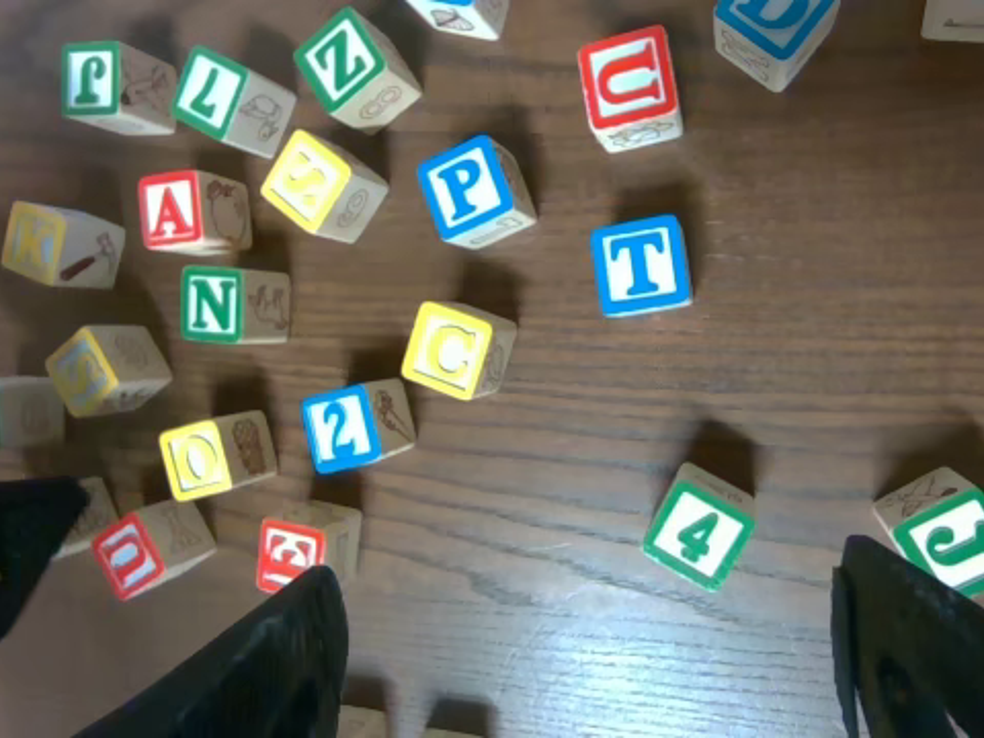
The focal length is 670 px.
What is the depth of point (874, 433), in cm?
23.8
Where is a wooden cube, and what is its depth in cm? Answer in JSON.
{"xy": [107, 367], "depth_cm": 28.0}
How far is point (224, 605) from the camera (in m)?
0.309
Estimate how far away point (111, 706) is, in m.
0.329
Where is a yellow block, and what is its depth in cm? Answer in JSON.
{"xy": [306, 181], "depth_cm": 25.2}
